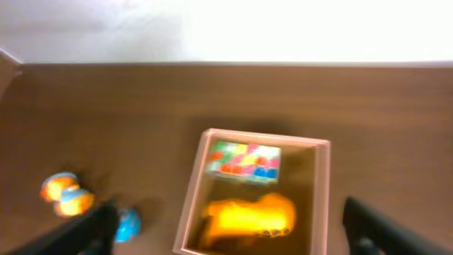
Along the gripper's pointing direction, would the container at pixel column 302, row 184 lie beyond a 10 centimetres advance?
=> yes
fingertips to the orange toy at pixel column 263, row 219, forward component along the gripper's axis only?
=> around 18.4 centimetres
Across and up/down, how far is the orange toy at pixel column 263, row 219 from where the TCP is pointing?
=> 5.8 centimetres to the right and 19.8 centimetres down
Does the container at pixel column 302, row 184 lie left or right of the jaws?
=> right
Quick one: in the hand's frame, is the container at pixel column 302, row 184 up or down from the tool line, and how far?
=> 19.4 centimetres down
